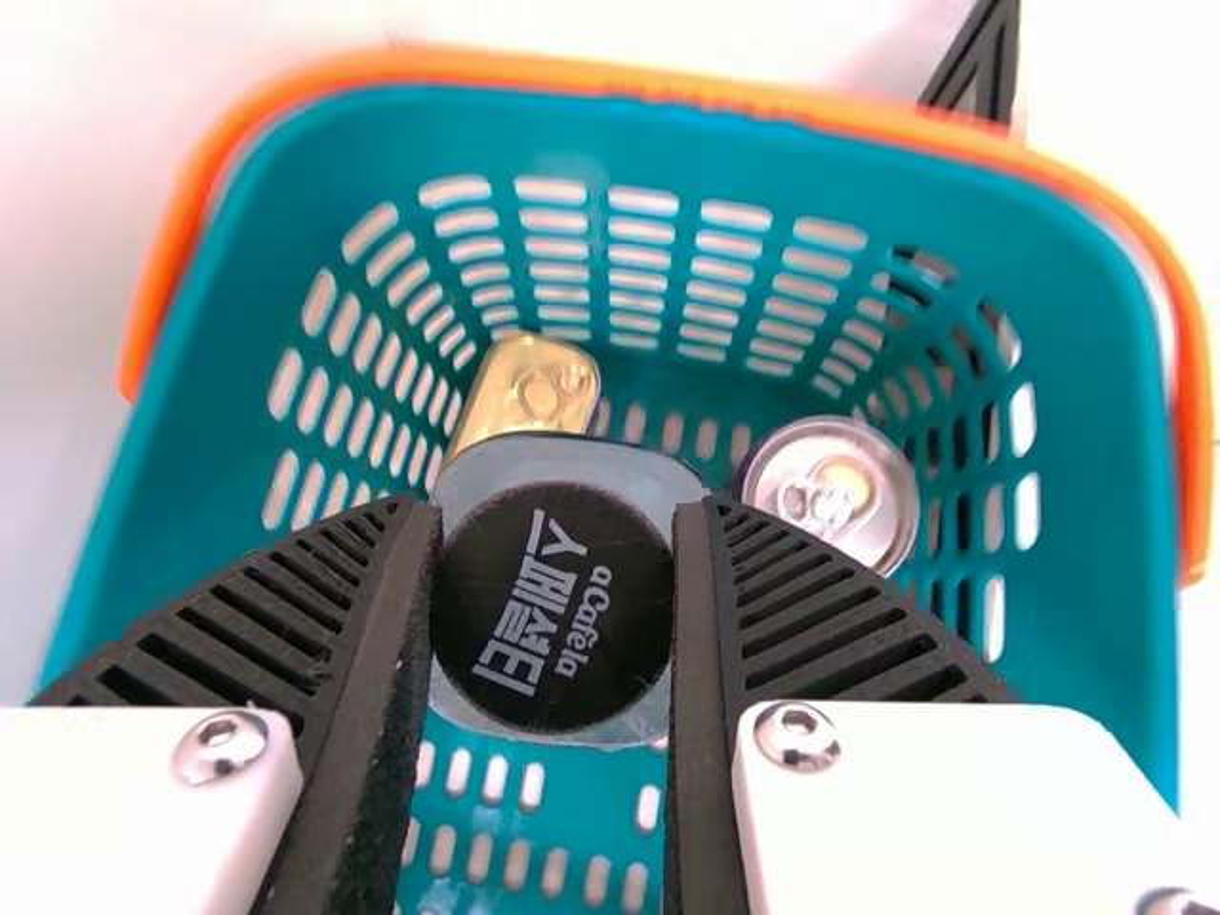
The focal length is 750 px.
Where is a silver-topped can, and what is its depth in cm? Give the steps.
Location: (833, 492)
Opposite edges: (763, 442), (917, 523)
Size in pixels = √((917 − 763)² + (523 − 442)²) = 174 px
Real size ≈ 5.2 cm
Distance from the camera = focal length × real size / size in pixels = 750 × 5.2 / 174 = 22.4 cm
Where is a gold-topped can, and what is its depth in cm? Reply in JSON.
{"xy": [530, 389], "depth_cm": 34.4}
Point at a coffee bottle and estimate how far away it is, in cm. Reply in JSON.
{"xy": [553, 609], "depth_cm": 11.2}
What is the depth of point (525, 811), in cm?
34.8
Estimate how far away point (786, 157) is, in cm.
23.4
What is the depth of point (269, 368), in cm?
22.3
